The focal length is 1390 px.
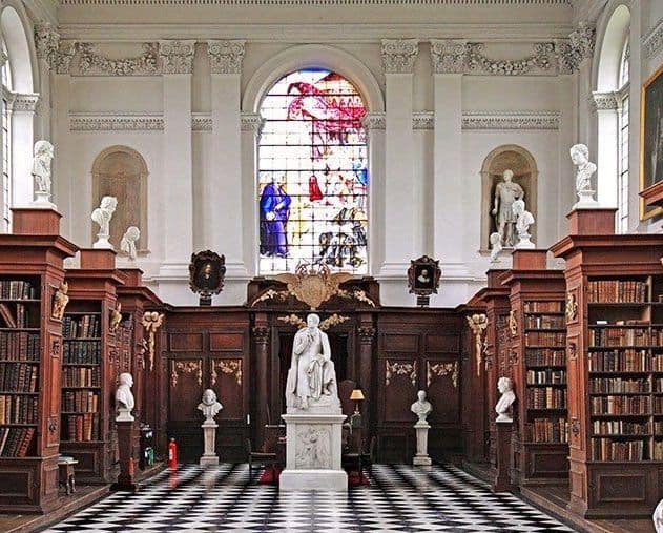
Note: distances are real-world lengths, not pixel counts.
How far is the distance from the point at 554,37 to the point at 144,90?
7615mm

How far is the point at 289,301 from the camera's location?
2400cm

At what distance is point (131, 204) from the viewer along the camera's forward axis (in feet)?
84.4

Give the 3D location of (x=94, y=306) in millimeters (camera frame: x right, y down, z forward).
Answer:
(-3038, 511, 17797)

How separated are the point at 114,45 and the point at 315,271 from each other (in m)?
5.78

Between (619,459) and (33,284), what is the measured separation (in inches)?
245

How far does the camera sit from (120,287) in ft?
64.6

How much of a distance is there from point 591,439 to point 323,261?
12.6 meters

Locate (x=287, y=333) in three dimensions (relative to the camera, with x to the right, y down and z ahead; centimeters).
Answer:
(-77, 117, 2417)

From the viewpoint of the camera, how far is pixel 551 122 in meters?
25.6

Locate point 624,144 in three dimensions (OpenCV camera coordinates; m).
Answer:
(5.01, -2.08, 23.78)

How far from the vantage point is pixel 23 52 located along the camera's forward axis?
78.4 ft

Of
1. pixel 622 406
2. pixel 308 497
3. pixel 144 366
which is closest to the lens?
pixel 622 406

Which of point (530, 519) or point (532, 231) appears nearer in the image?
point (530, 519)

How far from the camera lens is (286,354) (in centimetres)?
2467

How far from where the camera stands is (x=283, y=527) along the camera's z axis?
45.2 ft

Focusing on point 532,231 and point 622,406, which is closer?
point 622,406

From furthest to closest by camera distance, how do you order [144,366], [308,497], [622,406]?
[144,366]
[308,497]
[622,406]

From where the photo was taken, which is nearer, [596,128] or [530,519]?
[530,519]

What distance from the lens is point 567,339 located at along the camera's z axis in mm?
14930

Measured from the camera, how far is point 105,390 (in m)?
17.5

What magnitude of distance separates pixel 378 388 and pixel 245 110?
578 cm

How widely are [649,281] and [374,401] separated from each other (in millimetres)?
10276
